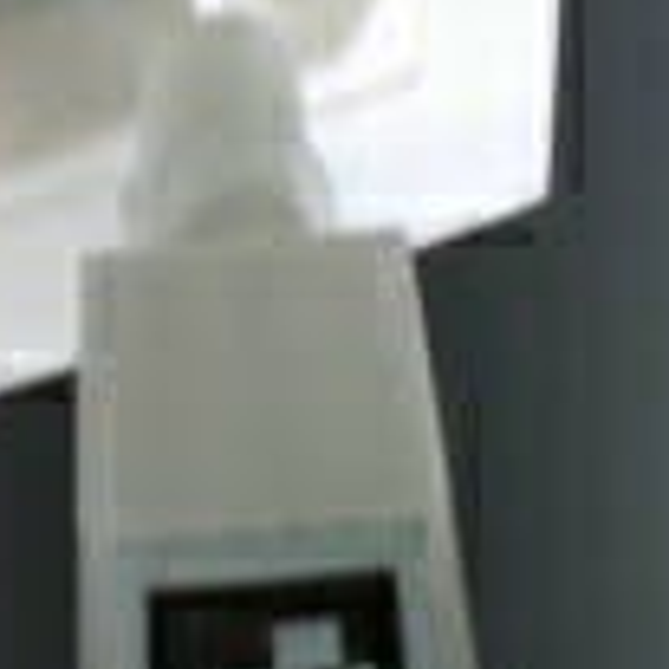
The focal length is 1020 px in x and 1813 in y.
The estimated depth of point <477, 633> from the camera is 27 cm.
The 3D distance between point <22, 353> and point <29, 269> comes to 1 cm.
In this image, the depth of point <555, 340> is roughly 24 cm.
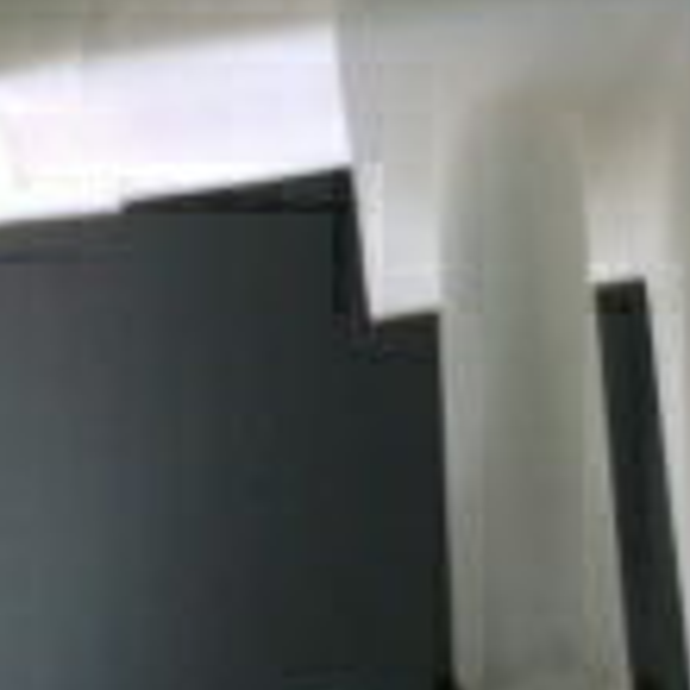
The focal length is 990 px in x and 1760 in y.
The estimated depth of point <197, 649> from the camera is 34 cm.
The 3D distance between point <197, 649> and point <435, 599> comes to 8 cm.
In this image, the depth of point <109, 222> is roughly 23 cm.
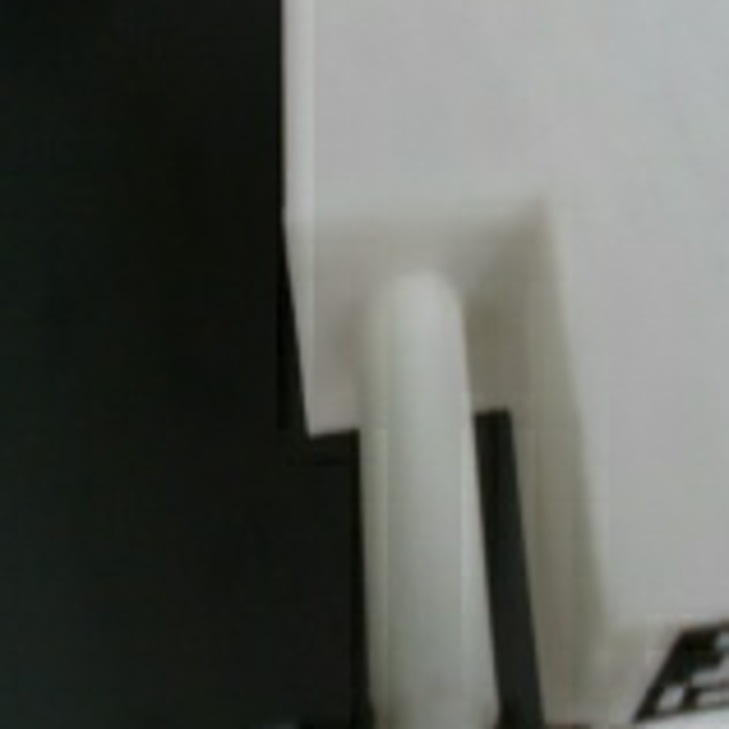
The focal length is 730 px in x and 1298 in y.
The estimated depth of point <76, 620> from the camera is 20 cm.
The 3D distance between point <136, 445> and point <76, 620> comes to 3 cm.
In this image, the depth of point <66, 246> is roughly 20 cm.
